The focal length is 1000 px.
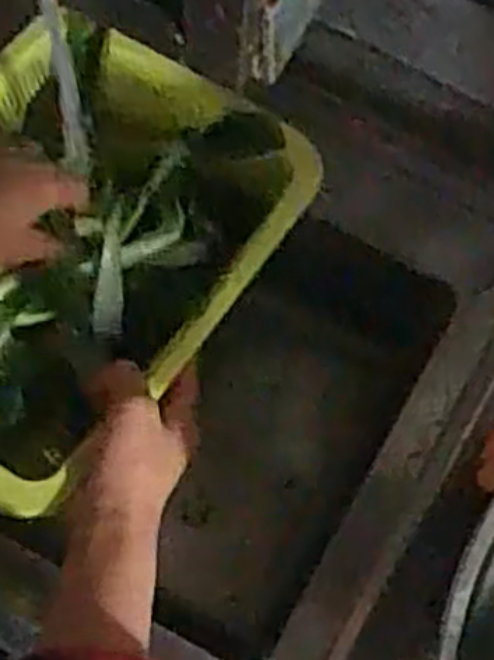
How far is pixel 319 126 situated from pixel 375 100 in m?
0.042

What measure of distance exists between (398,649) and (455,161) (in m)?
0.337

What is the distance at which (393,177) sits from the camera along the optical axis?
73.5cm

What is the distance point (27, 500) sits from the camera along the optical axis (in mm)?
562

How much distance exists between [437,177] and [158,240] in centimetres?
21.1

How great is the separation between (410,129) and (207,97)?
5.60 inches

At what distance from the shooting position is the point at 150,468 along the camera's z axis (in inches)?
21.75

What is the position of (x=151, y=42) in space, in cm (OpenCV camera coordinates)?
(-6.1, -18.0, 65.0)

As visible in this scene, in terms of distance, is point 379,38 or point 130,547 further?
point 379,38

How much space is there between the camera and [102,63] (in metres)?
0.676

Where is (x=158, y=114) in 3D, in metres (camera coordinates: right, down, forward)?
(-0.061, -0.147, 0.704)

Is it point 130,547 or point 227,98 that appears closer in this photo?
point 130,547

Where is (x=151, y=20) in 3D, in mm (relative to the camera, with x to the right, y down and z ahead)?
(-59, -188, 630)

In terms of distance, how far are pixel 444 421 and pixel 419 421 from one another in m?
0.017

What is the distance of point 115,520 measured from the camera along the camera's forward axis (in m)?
0.530

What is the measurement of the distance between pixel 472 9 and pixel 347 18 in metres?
0.078

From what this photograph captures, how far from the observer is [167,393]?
60.8cm

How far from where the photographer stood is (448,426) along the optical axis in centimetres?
70.3

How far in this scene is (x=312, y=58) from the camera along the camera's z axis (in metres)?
0.690

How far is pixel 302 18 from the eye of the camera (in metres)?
0.319
